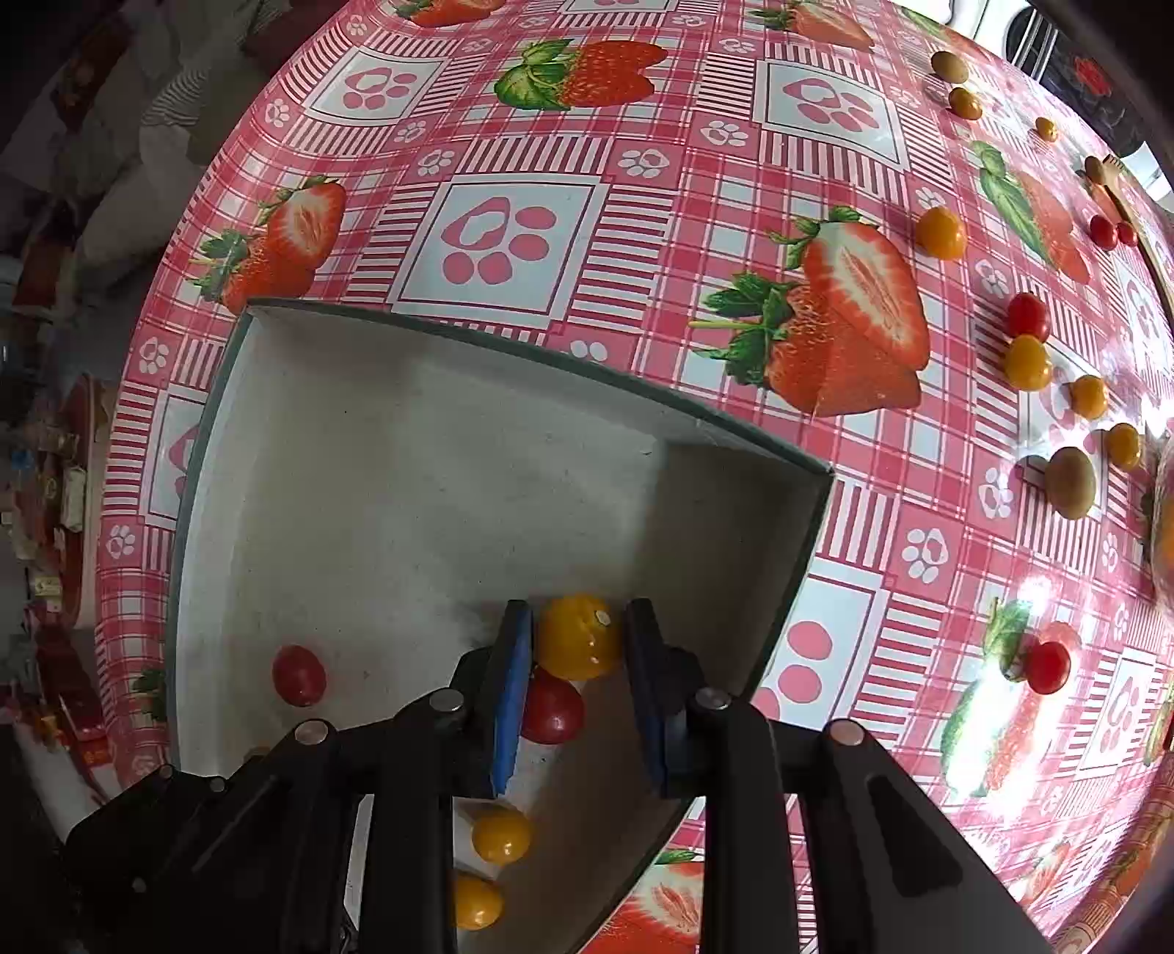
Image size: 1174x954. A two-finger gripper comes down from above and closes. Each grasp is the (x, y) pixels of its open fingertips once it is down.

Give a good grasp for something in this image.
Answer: [[451, 796], [560, 853]]

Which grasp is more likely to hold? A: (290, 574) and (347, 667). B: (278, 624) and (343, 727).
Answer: B

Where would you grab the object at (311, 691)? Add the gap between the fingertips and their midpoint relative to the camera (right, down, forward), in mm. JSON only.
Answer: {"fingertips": [[282, 628], [343, 717]], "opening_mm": 44, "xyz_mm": [-104, 67, 146]}

